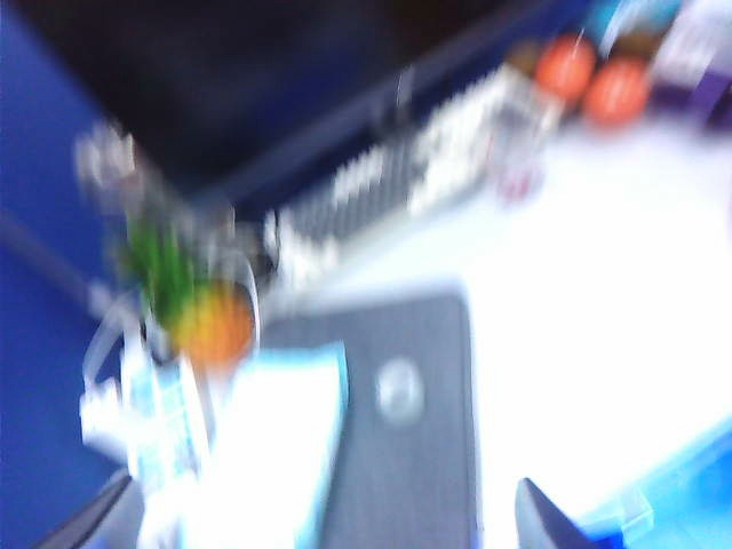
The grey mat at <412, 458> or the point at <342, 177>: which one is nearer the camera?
the grey mat at <412, 458>
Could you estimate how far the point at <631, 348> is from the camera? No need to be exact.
50 cm
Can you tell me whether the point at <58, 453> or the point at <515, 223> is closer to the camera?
the point at <58, 453>
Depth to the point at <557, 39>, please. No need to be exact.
78 cm
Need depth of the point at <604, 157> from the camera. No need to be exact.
68 cm
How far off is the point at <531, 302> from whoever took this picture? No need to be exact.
58 cm
